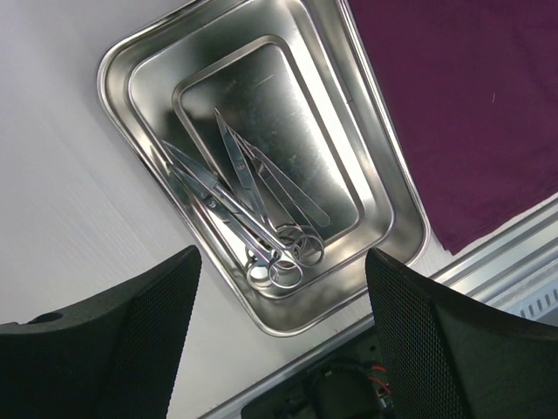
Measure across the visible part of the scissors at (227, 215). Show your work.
Actual span ≈ 15.7 cm
Edge pixels: (168, 143), (287, 288)
Span in pixels = √((287 - 168)² + (288 - 143)²) = 188 px
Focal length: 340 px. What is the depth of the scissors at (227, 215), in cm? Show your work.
Depth = focal length × actual span / span in pixels = 340 × 15.7 / 188 = 28.4 cm
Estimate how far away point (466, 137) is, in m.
0.302
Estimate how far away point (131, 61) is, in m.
0.228
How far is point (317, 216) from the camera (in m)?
0.296
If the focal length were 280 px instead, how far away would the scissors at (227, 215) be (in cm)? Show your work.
Depth = focal length × actual span / span in pixels = 280 × 15.7 / 188 = 23.4 cm
